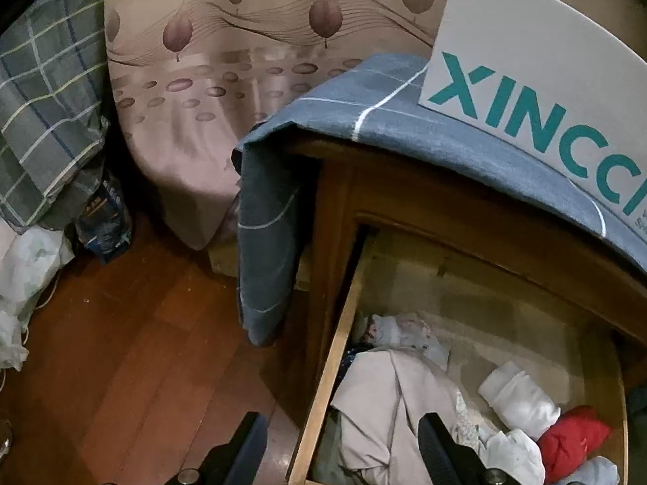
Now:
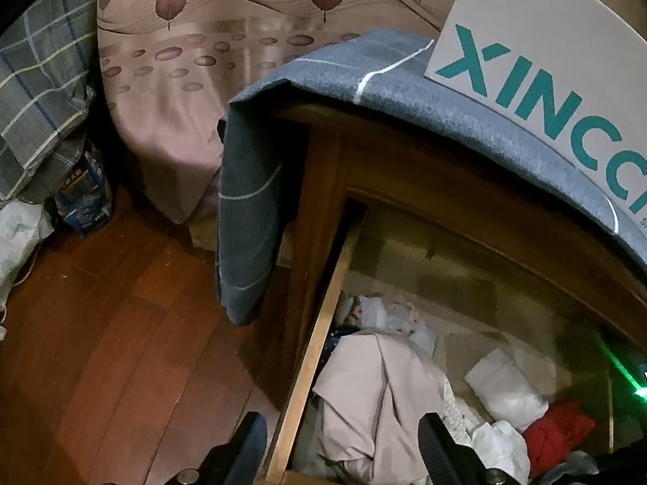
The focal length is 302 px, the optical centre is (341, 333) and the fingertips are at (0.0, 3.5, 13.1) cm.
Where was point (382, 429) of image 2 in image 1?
[397, 439]
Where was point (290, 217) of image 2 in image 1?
[306, 242]
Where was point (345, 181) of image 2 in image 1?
[356, 208]
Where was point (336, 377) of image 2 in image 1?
[352, 390]
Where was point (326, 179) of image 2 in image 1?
[338, 207]
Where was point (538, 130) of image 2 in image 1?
[527, 145]
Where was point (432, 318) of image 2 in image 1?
[446, 334]
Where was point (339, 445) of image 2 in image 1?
[356, 454]
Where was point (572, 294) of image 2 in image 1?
[579, 302]
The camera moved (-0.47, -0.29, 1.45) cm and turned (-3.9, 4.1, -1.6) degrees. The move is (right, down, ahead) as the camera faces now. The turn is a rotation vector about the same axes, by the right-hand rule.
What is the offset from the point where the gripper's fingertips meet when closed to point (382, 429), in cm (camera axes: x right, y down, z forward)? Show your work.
Match in image 1: (397, 439)
Lens distortion: too large to triangulate
Depth ≈ 18.6 cm
Right of the camera ≈ 2.6 cm
Down from the camera ≈ 6.2 cm
Offset = (right, down, depth) − fingertips = (2.6, 6.2, 18.6) − (0.0, 3.5, 13.1) = (2.6, 2.7, 5.5) cm
Between the fingers? no
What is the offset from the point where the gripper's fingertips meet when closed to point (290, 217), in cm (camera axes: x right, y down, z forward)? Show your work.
Match in image 1: (306, 242)
Lens distortion: small
Without the rotation = (306, 242) rotated by (3.9, -4.1, 1.6) degrees = (286, 217)
Shift in x = 286 − 290 = -4 px, too small to triangulate
Depth ≈ 25.2 cm
Right of the camera ≈ -4.5 cm
Down from the camera ≈ -10.4 cm
Offset = (right, down, depth) − fingertips = (-4.5, -10.4, 25.2) − (0.0, 3.5, 13.1) = (-4.5, -13.9, 12.1) cm
Between the fingers? no
